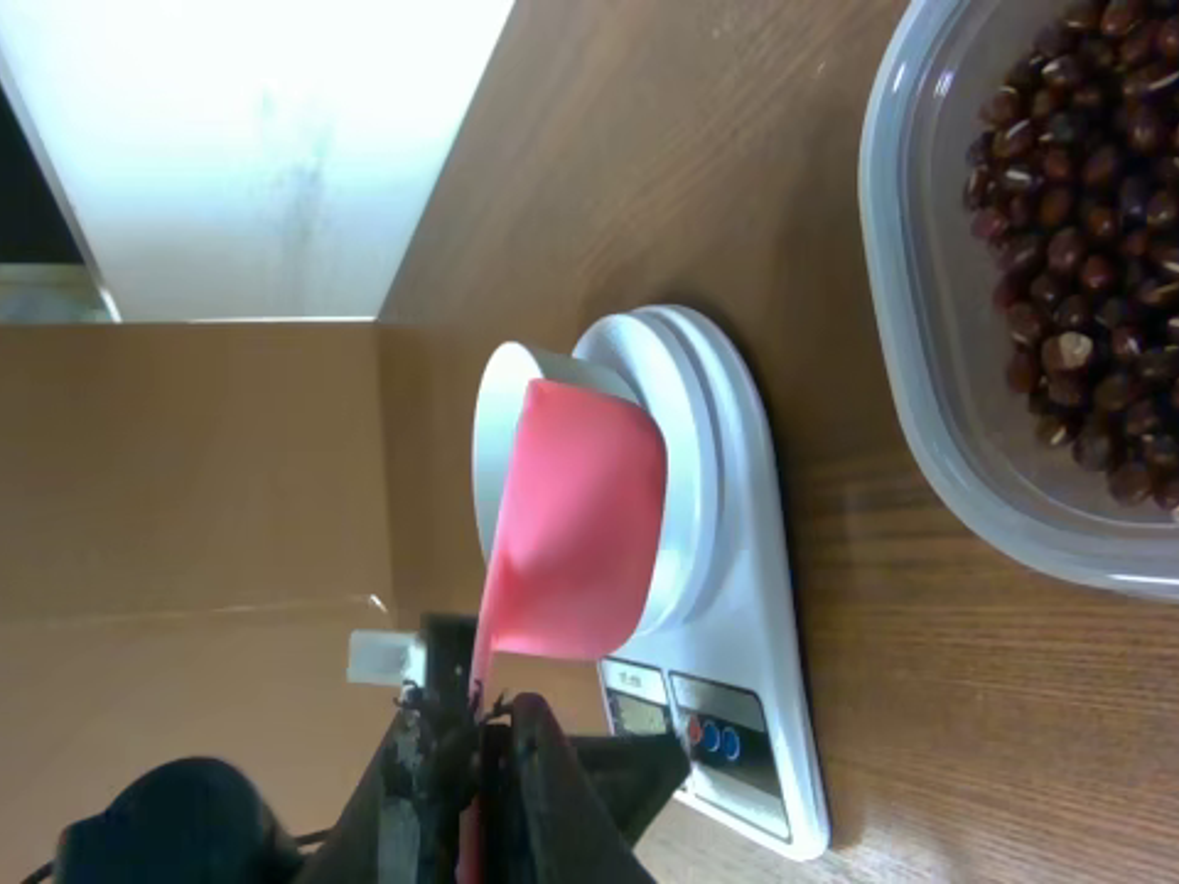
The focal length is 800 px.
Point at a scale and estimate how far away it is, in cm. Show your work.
Location: (703, 678)
Endpoints: (648, 307), (725, 824)
Apparent span = sqrt((725 - 648)^2 + (824 - 307)^2) = 523 px
Physical span ≈ 21.6 cm
Distance = focal length * physical span / apparent span = 800 * 21.6 / 523 = 33.0 cm
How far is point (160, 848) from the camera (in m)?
0.243
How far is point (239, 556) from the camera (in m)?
1.094
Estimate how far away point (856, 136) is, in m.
0.264
